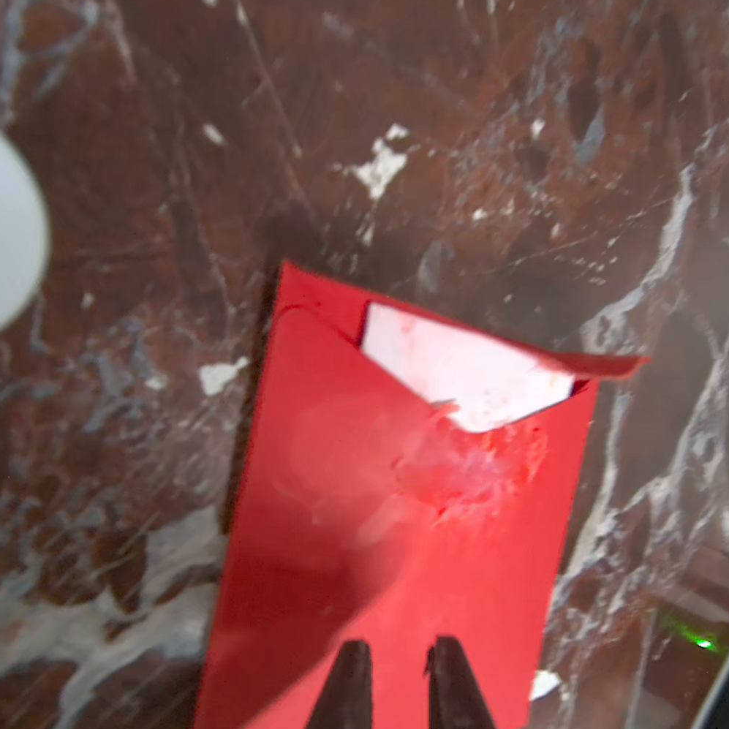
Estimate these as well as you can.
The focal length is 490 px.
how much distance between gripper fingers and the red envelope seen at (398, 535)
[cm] approx 2.4 cm
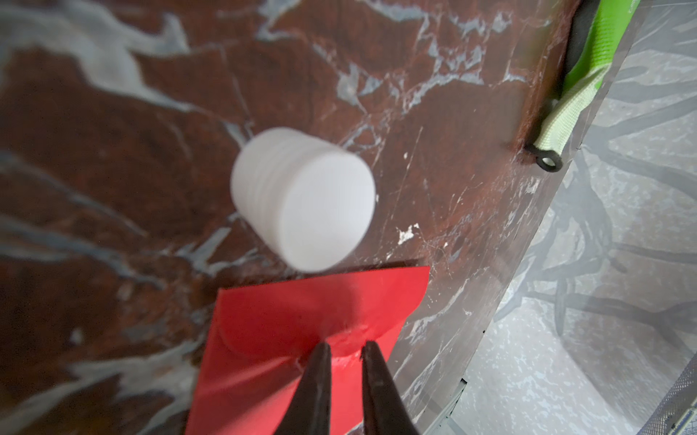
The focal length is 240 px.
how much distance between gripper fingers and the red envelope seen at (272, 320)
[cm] approx 3.7 cm
